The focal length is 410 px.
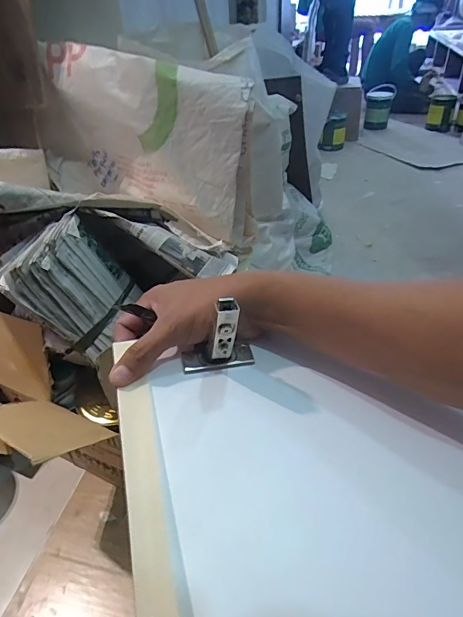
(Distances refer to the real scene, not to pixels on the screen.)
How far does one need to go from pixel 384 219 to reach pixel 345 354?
1.66 metres

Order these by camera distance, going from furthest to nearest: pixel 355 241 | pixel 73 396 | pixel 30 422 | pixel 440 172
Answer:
pixel 440 172, pixel 355 241, pixel 73 396, pixel 30 422

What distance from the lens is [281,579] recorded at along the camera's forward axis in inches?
9.73

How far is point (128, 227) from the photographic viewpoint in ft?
2.23

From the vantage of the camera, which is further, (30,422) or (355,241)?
(355,241)

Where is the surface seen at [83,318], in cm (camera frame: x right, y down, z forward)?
(-24.3, 1.6, 66.9)

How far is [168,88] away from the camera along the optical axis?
0.68 m

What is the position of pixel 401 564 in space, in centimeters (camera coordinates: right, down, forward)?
(10.8, 16.3, 25.9)

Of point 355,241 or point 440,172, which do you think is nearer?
point 355,241

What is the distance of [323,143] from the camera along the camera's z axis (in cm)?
245.6

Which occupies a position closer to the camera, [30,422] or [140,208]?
[30,422]

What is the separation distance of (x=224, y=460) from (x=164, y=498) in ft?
0.16

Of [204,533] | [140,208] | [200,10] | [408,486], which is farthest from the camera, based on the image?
[200,10]

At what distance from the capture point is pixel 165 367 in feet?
1.11

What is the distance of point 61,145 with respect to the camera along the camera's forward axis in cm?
89.1

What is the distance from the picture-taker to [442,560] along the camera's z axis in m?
0.26

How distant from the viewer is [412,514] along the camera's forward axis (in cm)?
27.9

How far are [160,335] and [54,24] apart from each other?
0.80 m

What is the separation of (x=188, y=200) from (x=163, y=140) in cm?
11.6

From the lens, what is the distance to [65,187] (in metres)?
0.89

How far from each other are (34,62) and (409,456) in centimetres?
87.4

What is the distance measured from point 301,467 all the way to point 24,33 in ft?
2.78

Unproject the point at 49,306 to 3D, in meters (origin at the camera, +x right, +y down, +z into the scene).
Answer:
(-0.285, -0.003, 0.638)
